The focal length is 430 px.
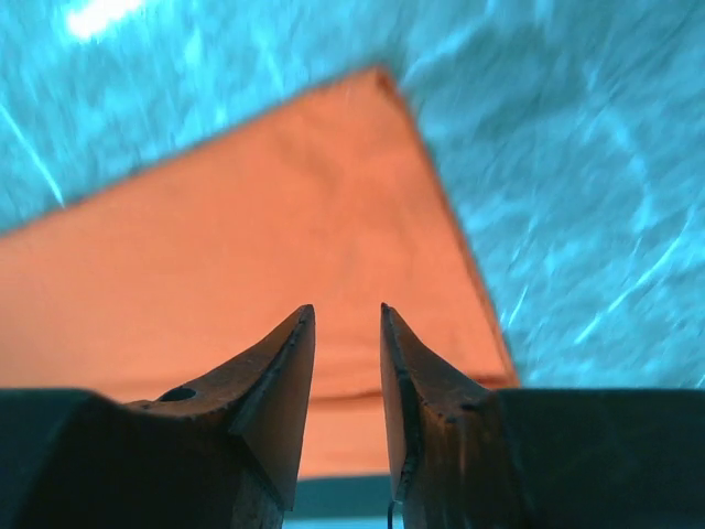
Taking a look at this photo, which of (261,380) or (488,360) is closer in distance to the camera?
(261,380)

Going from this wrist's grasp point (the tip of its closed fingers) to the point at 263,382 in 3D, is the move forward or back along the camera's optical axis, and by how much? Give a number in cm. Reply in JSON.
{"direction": "back", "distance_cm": 6.6}

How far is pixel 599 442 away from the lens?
0.03 meters

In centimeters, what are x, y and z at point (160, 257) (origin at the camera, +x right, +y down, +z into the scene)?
(-10.9, -0.3, 23.5)

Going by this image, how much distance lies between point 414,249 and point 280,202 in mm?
68

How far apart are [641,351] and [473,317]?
102 mm

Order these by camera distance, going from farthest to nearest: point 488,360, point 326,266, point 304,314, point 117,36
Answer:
1. point 488,360
2. point 326,266
3. point 117,36
4. point 304,314

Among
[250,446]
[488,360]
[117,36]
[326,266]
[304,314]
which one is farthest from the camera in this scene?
[488,360]

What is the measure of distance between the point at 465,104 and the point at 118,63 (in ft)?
0.44

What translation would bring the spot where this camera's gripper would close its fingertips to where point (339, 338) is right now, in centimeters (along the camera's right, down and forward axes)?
(-0.8, 2.9, 11.8)

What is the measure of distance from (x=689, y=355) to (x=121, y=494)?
29.9cm

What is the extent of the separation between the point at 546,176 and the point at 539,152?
0.49 inches

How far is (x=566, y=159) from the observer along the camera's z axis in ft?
0.57

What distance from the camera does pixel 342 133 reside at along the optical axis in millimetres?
175

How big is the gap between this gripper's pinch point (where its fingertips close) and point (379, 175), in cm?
6.8

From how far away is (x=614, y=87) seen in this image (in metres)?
0.15

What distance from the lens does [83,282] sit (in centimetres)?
25.6

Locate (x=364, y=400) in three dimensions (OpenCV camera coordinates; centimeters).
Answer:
(0.2, 10.0, 31.4)

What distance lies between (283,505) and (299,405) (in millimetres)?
25

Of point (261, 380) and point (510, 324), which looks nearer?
point (261, 380)

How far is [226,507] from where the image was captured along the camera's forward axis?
2.50 inches

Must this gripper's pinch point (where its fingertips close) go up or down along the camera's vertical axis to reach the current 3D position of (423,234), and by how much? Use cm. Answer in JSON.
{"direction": "up", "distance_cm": 3.2}

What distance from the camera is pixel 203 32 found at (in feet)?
0.51

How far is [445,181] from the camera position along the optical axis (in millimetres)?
185

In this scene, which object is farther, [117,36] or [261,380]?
[117,36]

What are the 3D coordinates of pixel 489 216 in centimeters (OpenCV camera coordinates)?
(5.8, -2.1, 19.5)

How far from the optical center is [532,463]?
30 millimetres
